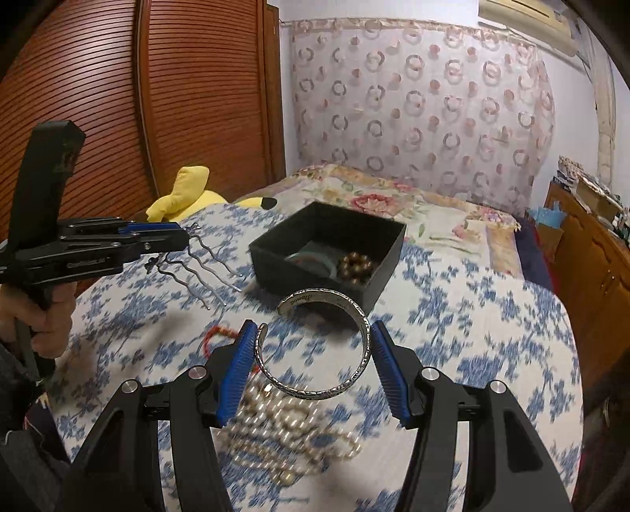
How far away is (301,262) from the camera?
11.94 inches

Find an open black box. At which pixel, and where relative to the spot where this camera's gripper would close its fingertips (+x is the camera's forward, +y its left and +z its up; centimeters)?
(327,252), offset (19.0, -1.7, 5.4)

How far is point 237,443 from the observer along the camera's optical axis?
13.7 centimetres

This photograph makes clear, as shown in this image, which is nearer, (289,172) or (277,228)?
(277,228)

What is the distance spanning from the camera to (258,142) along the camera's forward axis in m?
1.19

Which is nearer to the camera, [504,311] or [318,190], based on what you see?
[504,311]

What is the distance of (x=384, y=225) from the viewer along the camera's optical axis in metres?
0.28

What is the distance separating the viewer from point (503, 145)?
1276mm

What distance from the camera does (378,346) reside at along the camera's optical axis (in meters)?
0.10

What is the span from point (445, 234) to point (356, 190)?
55.0cm

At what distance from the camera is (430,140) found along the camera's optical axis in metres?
1.61

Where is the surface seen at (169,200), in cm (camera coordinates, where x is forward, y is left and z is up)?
(58.4, 41.1, 18.6)

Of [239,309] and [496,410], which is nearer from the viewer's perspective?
[496,410]

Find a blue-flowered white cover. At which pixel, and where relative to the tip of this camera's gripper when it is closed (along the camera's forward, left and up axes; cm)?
(473, 327), offset (8.1, -16.7, -2.9)

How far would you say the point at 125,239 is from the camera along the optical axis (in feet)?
0.42

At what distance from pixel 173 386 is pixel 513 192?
224.4cm

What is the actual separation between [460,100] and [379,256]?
75.18 inches

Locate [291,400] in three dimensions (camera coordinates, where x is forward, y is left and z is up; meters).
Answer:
(0.168, 0.017, -0.105)

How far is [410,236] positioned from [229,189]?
2.863ft
